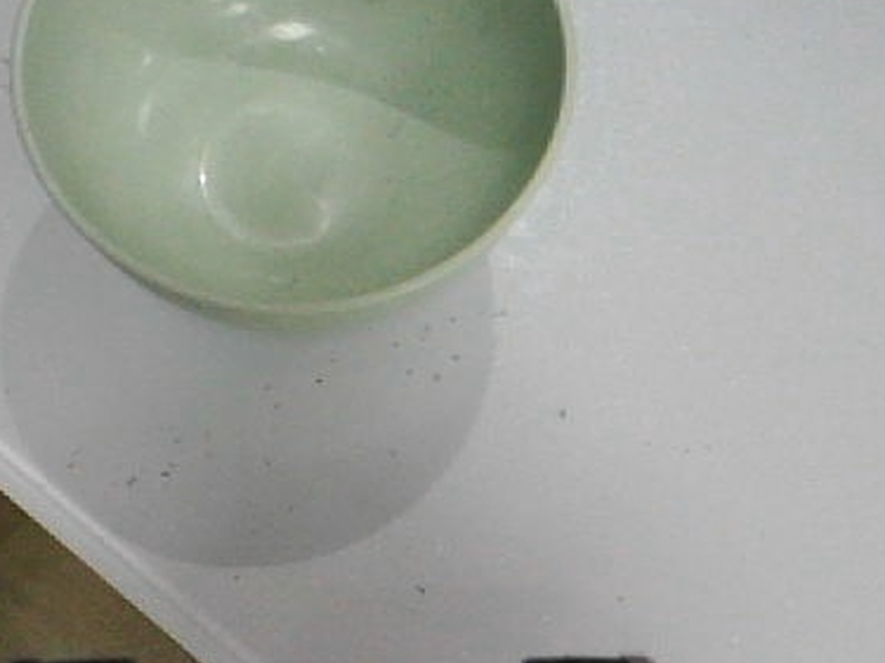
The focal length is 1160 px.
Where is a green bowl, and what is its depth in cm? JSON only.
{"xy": [293, 97], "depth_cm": 33.3}
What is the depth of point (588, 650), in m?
0.298
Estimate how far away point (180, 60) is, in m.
0.322
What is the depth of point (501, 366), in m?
0.323
